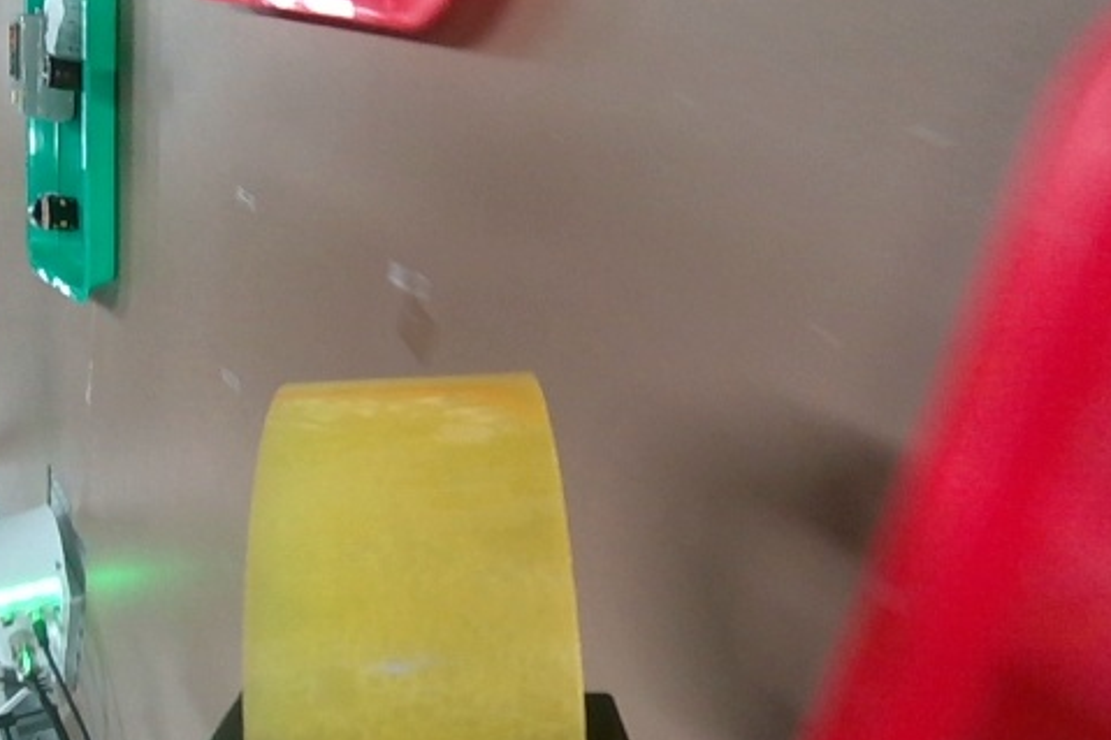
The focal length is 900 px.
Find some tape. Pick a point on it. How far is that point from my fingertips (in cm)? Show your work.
Where the fingertips would meet: pixel (435, 736), depth ≈ 16.4 cm
Tape: pixel (409, 620), depth ≈ 13.1 cm
Forward = object depth − fingertip depth = 13.1 − 16.4 = -3.3 cm
Right of the fingertips ≈ -0.2 cm
Down from the fingertips ≈ -2.9 cm
Distance = √(forward² + right² + down²) = √((-3.3)² + (-0.2)² + (-2.9)²) = 4.4 cm
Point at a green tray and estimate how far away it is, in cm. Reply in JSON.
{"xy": [89, 168], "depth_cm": 82.4}
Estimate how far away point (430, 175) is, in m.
0.420
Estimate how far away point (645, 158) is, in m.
0.312
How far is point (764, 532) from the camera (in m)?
0.284
